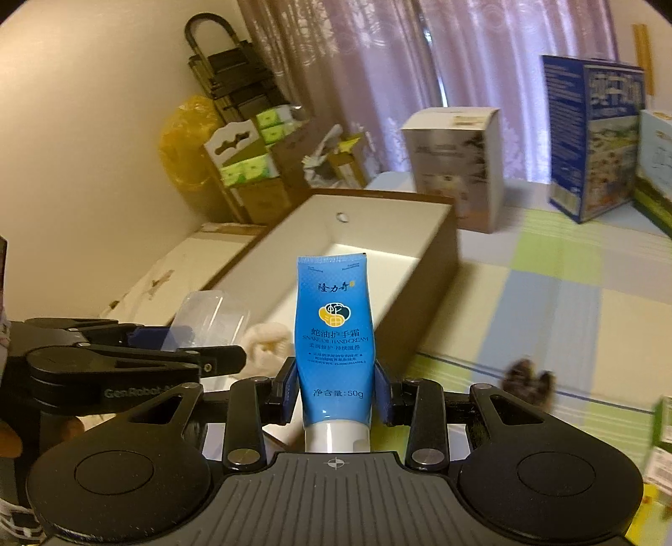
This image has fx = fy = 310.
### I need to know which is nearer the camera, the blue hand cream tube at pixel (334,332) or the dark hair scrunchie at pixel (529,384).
the blue hand cream tube

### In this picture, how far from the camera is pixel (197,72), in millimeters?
1276 millimeters

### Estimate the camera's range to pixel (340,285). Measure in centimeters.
15.9 centimeters

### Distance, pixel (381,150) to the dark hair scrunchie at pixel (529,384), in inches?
64.0 inches

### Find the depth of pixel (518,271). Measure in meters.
0.390 meters

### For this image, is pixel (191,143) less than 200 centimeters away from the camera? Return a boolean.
true

